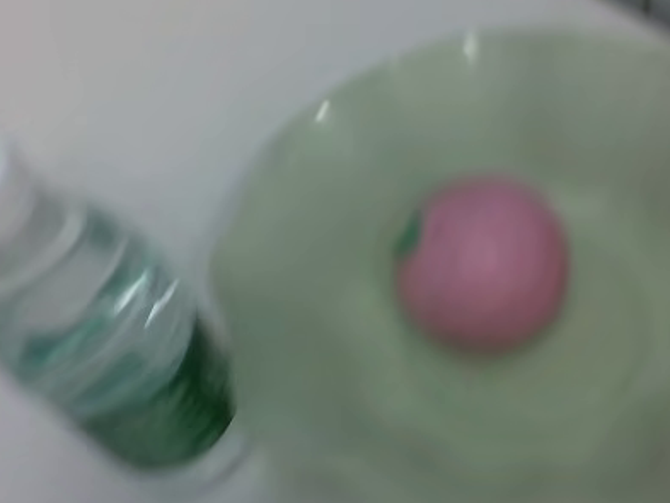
Can you tell how far point (248, 422) is from the camera? No need to be exact. about 13 inches
quick q: point (179, 190) farther from cam than point (254, 203)? yes
What depth would a depth sensor at the camera report for point (473, 502)? No need to be exact. about 14 inches
Find the distance between point (525, 393) and the camera. No need to be exact. about 15 inches
Determine whether point (275, 406) is positioned at a distance of less than 20 inches from the camera. yes
Give the depth of point (277, 387) relative to the camera. No need to be exact. about 14 inches
